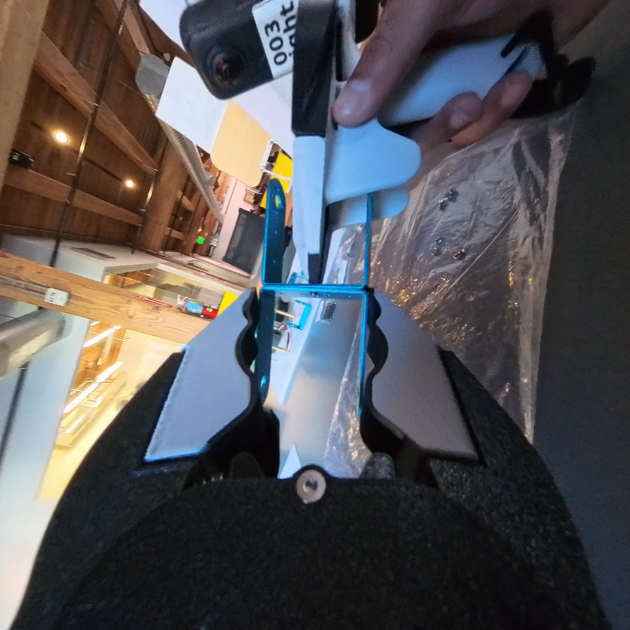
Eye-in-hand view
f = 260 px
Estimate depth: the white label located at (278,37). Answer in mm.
162 mm
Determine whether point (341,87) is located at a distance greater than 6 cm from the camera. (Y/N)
Y
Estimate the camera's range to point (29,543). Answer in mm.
3968 mm
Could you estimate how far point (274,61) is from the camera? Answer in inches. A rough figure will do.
7 in
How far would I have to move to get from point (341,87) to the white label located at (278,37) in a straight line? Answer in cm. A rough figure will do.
8 cm
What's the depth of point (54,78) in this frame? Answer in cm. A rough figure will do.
285 cm
